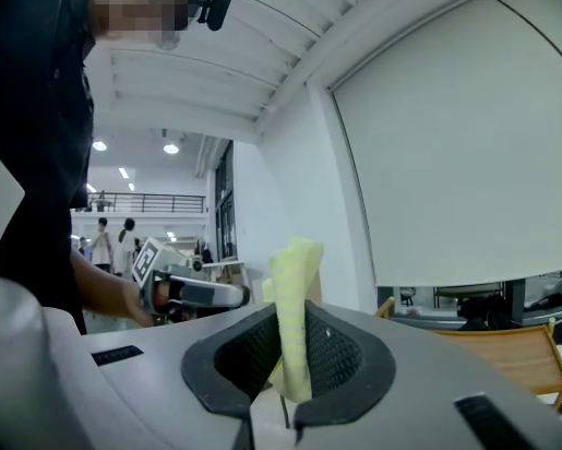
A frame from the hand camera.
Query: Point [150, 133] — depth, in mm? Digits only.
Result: 4002
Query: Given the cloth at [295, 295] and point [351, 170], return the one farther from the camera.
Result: point [351, 170]
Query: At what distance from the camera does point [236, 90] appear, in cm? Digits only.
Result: 157.3
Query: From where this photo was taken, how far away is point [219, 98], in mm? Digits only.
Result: 1653
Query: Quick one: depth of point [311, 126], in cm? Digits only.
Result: 129.7
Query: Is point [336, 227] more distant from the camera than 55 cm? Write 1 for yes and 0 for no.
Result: 1
